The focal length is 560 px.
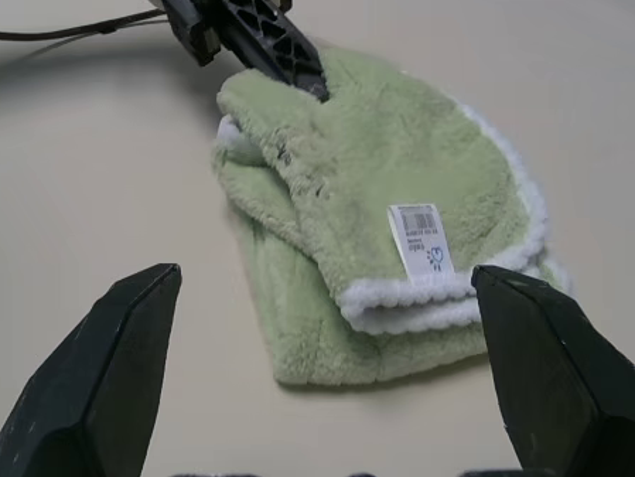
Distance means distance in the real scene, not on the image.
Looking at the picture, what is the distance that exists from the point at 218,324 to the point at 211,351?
0.014m

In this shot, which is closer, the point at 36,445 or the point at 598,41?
the point at 36,445

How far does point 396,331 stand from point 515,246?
0.250ft

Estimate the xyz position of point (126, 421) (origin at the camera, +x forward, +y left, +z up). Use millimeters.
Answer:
(88, 31, -30)

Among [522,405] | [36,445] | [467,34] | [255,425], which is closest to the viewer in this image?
[36,445]

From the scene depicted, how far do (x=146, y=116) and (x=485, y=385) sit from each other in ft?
0.808

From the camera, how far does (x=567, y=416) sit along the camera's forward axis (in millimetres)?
86

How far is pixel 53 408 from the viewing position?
7.4 centimetres

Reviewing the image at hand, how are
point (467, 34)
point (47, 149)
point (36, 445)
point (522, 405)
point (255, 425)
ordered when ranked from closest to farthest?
point (36, 445) < point (522, 405) < point (255, 425) < point (47, 149) < point (467, 34)

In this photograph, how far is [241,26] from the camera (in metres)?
0.296

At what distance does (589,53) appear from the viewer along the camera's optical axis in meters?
0.460

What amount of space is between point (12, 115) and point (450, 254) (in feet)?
0.872

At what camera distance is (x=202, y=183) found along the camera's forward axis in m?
0.307

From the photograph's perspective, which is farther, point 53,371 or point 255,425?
point 255,425

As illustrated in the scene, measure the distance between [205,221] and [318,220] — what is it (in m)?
0.073

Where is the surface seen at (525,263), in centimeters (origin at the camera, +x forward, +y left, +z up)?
(26.6, -9.6, -1.2)

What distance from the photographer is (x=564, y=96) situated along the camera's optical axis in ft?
1.316

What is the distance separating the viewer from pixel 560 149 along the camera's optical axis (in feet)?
1.150

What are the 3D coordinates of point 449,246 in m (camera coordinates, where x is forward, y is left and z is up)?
(0.255, -0.059, -0.004)

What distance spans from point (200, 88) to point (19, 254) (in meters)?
0.173

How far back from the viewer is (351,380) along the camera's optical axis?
0.237m

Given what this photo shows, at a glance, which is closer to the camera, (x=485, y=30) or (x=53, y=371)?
(x=53, y=371)

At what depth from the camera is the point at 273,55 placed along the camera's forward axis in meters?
0.291
